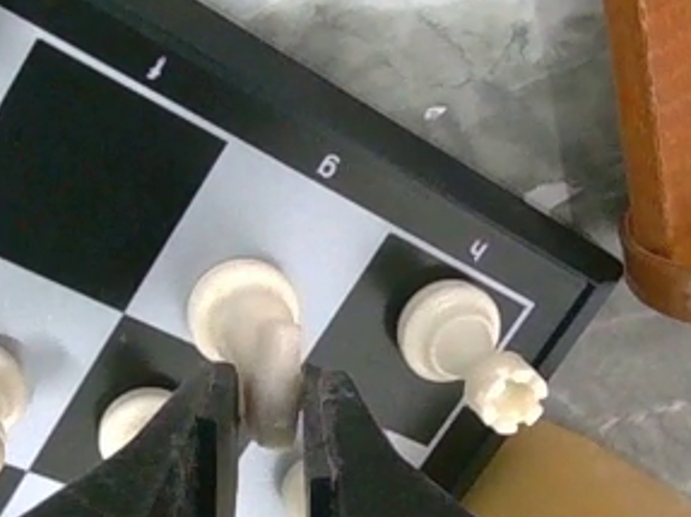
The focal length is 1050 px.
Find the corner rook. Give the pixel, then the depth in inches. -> (468, 342), 6.8 in
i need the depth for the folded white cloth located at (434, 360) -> I can't spot any folded white cloth.
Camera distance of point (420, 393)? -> 7.3 in
